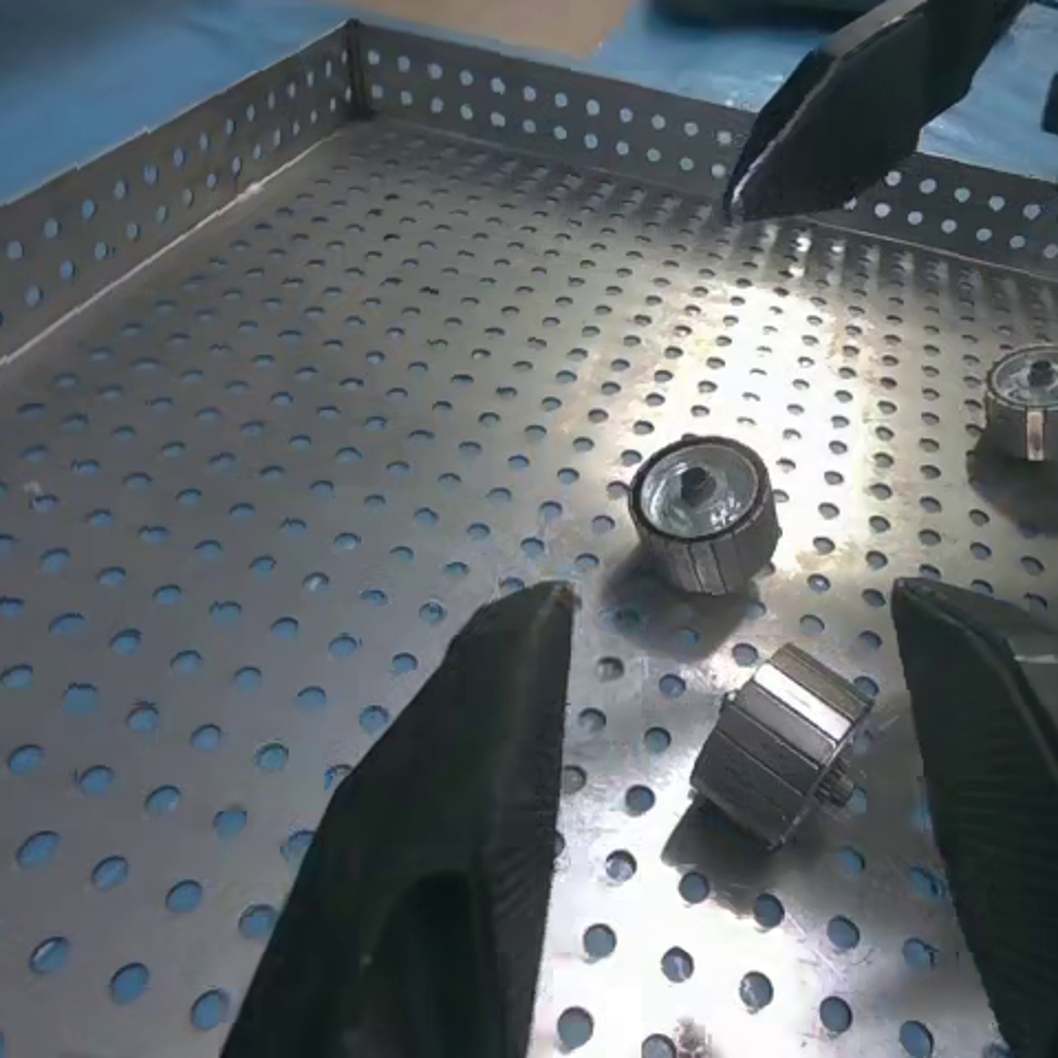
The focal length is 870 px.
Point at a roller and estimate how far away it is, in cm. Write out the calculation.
Pixel: (781, 743)
Opposite edges: (733, 822), (836, 673)
Apparent span = √((836 − 733)² + (822 − 673)²) = 181 px
Actual span ≈ 3.5 cm
Distance = focal length × actual span ÷ apparent span = 870 × 3.5 ÷ 181 = 16.8 cm
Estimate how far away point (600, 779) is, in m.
0.181
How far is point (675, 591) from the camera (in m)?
0.219
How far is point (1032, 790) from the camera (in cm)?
6.9
